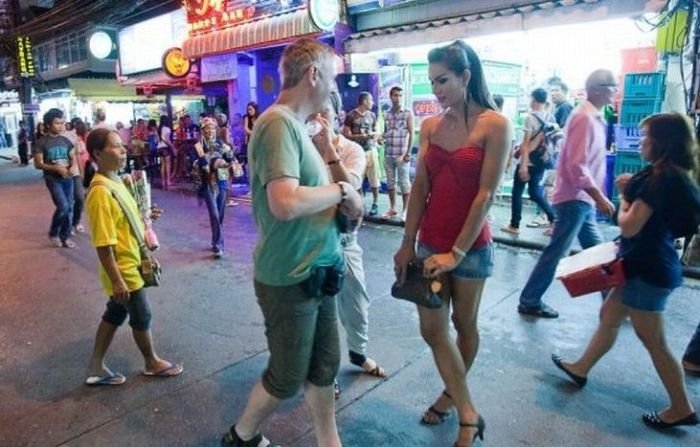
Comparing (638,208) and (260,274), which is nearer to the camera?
(260,274)

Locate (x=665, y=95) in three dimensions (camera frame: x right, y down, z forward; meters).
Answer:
(3.92, -1.59, 6.50)

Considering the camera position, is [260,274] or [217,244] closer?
[260,274]

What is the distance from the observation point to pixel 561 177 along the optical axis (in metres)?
3.87

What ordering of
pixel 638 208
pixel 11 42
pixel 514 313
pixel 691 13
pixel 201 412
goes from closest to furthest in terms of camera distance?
1. pixel 638 208
2. pixel 201 412
3. pixel 514 313
4. pixel 691 13
5. pixel 11 42

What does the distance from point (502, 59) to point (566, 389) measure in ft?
25.0

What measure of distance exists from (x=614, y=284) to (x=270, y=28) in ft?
28.8

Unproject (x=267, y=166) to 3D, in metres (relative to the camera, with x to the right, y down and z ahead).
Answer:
(-0.31, -0.21, 1.94)

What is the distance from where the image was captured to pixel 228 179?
6.41 meters

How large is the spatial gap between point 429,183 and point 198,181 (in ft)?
14.4

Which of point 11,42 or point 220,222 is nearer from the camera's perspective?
point 220,222

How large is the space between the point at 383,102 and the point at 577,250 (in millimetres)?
5133

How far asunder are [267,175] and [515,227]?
5.63m

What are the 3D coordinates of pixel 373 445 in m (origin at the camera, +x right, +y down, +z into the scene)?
(0.12, 1.14, 2.69)

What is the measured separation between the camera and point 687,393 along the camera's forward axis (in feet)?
9.87

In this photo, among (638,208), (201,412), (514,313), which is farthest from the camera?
(514,313)

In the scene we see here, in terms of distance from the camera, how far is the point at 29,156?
23094 millimetres

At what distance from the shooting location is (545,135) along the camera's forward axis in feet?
21.3

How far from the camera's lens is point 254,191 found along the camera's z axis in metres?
2.13

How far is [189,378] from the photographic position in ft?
11.3

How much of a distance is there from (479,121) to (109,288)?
2310mm

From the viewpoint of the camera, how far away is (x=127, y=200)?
3168mm

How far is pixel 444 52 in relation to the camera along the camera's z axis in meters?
2.31
